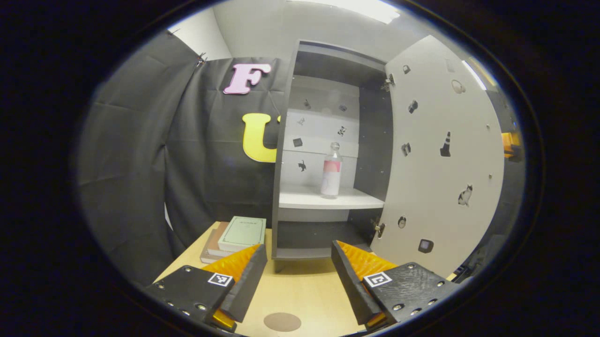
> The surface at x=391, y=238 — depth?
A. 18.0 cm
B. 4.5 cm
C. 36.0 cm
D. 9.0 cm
C.
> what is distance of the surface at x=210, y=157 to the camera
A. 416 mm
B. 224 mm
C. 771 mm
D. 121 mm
C.
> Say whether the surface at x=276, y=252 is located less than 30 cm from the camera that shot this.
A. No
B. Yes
A.
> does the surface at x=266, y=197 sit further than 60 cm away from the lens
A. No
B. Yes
B.
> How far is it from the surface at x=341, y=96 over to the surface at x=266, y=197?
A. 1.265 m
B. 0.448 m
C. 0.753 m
C.
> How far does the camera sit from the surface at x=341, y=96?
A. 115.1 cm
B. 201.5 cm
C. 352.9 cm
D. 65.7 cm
D.
